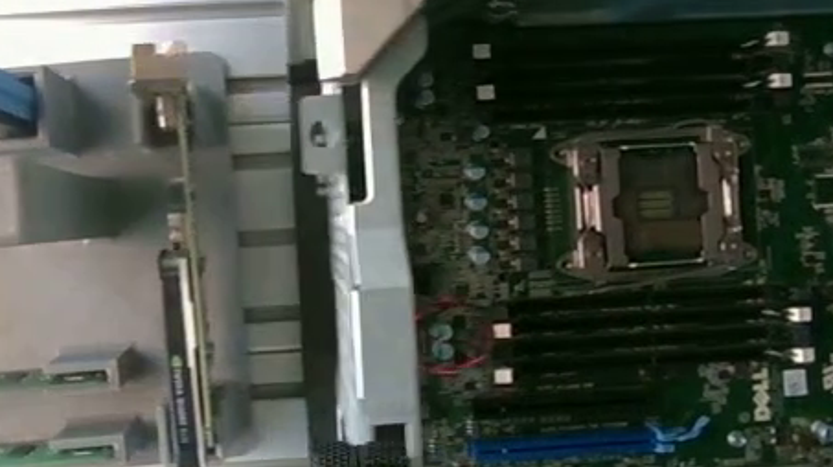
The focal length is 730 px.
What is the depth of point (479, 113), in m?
0.36
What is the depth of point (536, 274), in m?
0.36
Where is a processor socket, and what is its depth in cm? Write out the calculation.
Pixel: (657, 192)
Endpoints: (574, 207), (739, 196)
Apparent span = √((739 - 574)² + (207 - 196)²) = 165 px
Actual span ≈ 8.4 cm
Distance from the camera = focal length · actual span / apparent span = 730 · 8.4 / 165 = 37.2 cm
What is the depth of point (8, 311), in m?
0.36
